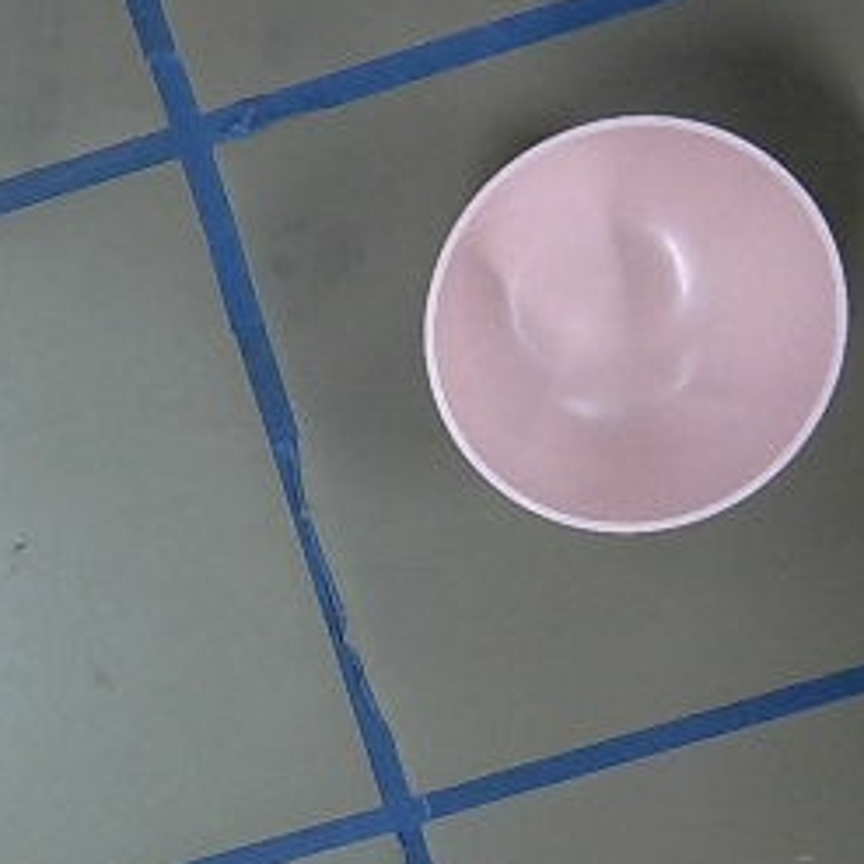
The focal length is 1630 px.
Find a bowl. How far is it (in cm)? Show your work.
Pixel: (638, 285)
Opposite edges: (425, 323), (844, 323)
Apparent size = 844 - 425 = 419 px
Real size ≈ 11.9 cm
Distance from the camera = focal length * real size / apparent size = 1630 * 11.9 / 419 = 46.3 cm
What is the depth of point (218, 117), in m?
0.50
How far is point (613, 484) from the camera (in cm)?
49.3
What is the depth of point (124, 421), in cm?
52.0
